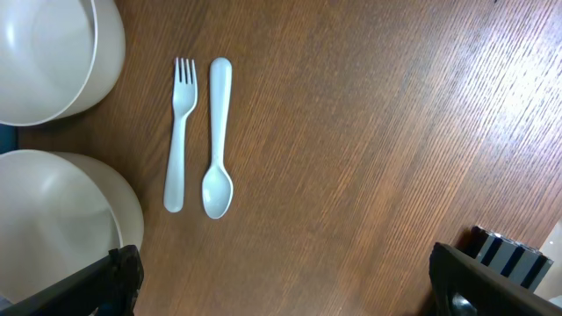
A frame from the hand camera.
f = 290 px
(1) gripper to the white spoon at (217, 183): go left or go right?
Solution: Left
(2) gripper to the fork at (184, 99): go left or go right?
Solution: Left
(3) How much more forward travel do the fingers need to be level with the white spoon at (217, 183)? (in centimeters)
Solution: 18.5 cm
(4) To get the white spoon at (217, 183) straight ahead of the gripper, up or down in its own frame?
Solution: Down
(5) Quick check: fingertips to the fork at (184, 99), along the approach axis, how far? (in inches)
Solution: 8.4 in
